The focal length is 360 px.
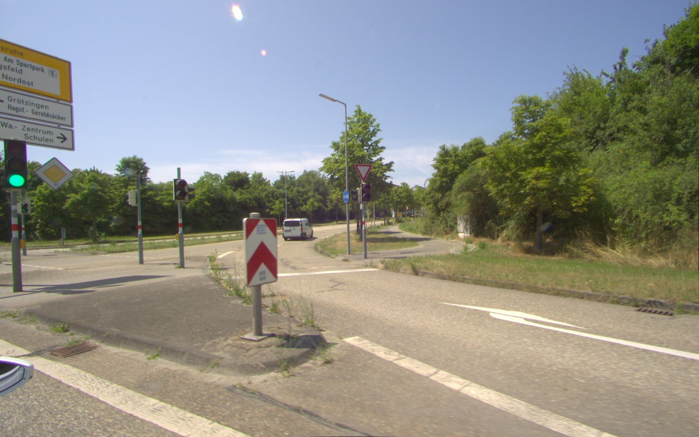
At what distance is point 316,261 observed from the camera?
15259 mm

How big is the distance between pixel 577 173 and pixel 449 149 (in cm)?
1465

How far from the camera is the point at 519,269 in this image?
1024 centimetres

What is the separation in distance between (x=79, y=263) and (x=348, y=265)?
38.1ft

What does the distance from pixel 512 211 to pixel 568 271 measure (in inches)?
240

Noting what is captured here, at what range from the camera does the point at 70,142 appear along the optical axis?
11.2m

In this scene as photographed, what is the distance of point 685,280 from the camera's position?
8.08m

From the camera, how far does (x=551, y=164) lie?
15184mm

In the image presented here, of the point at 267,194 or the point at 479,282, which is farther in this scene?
the point at 267,194

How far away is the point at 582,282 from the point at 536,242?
27.1 ft

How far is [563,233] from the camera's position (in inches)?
658

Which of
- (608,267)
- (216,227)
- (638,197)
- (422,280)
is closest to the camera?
(422,280)

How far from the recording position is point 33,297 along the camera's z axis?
305 inches

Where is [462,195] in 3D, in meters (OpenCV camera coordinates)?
(6.22, -1.58, 19.77)

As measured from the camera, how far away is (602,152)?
63.5 ft

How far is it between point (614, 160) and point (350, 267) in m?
13.7

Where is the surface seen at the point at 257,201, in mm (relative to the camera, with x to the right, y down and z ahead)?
(-18276, -4505, 71095)

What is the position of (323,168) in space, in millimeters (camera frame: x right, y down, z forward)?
(-1964, -4101, 26744)

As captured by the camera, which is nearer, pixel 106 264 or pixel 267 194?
pixel 106 264

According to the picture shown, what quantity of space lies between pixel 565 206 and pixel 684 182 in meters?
3.47

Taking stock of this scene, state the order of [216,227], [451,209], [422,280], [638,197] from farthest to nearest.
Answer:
1. [216,227]
2. [451,209]
3. [638,197]
4. [422,280]

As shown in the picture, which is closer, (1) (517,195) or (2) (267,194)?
(1) (517,195)

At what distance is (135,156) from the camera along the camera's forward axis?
5064 centimetres
